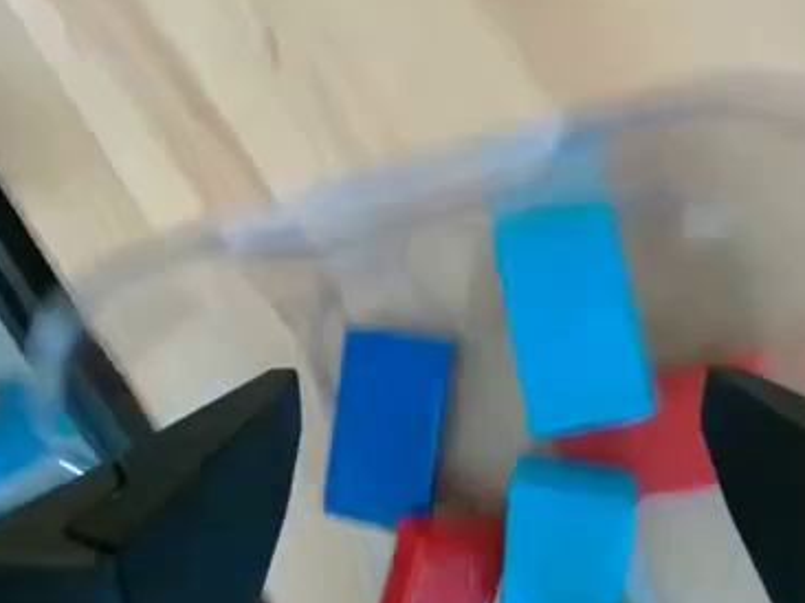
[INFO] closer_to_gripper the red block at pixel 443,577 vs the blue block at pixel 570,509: the blue block
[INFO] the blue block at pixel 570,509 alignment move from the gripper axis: right 2.4 cm, down 7.3 cm
